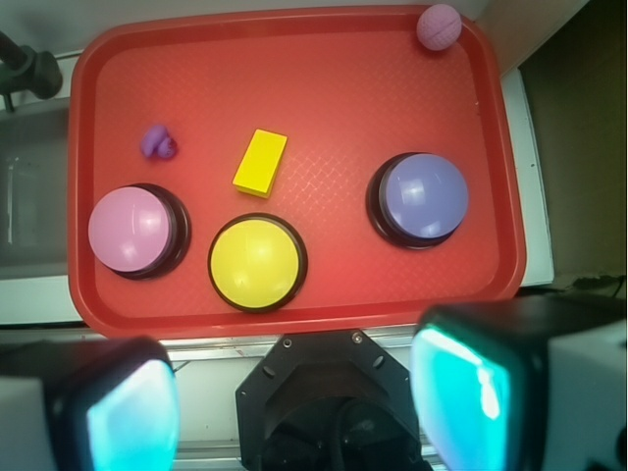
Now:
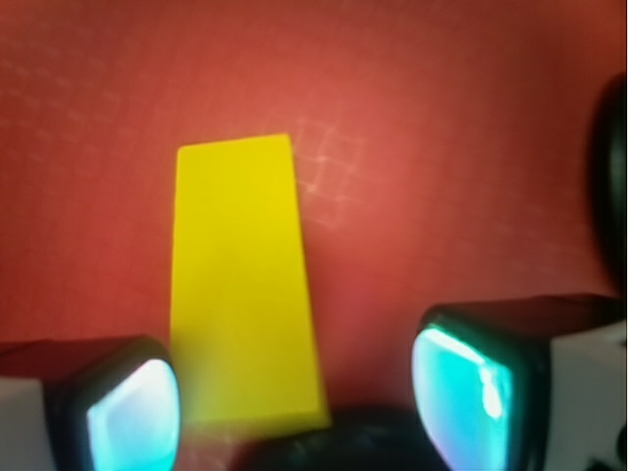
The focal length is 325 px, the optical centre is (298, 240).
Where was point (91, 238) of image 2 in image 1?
[219, 144]
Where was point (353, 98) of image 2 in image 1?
[310, 137]
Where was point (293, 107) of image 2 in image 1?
[292, 133]
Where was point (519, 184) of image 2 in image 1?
[348, 179]
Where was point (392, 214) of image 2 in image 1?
[306, 172]
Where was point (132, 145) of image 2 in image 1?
[243, 124]
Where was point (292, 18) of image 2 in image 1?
[303, 108]
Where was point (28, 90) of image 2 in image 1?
[218, 94]
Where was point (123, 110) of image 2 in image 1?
[244, 113]
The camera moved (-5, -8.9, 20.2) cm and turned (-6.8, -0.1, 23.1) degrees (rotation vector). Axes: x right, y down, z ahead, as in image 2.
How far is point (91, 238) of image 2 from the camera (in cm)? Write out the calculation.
Match in image 1: (219, 144)
Lens distortion: too large to triangulate
Depth ≈ 9.1 cm
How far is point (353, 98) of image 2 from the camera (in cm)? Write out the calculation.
Match in image 1: (310, 137)
Lens distortion: small
Without the rotation = (310, 137) rotated by (6.8, 0.1, -23.1) degrees = (260, 97)
Parallax in x = 260 - 353 = -93 px
Pixels from centre = 260 - 298 = -38 px
Depth = (focal length × move right - pixels from centre × move ahead) / parallax = (325 × (-5) - (-38) × 20.2) / (-93) = (-1625 - (-767.6)) / (-93) = -857.4 / (-93) = 9.2 cm
